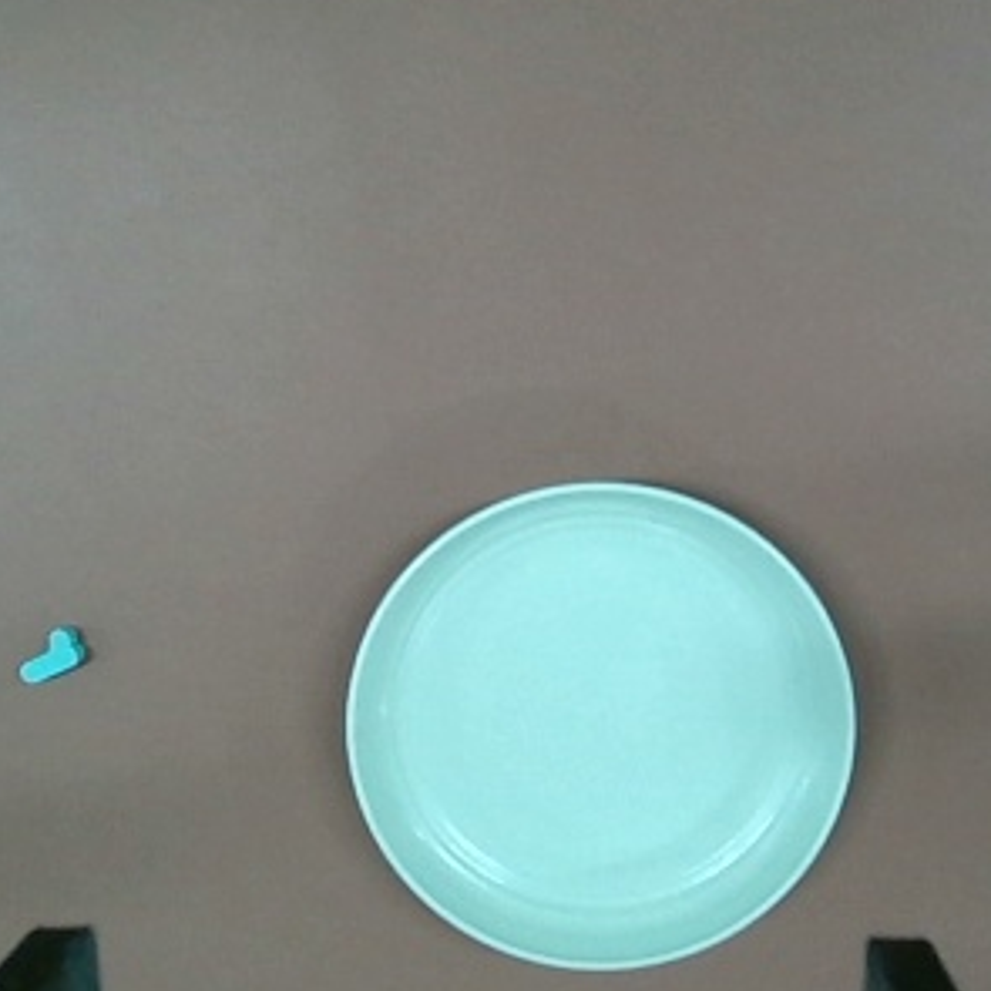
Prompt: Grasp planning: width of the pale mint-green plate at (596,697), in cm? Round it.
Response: 20 centimeters

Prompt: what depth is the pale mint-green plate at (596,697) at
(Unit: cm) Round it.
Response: 53 centimeters

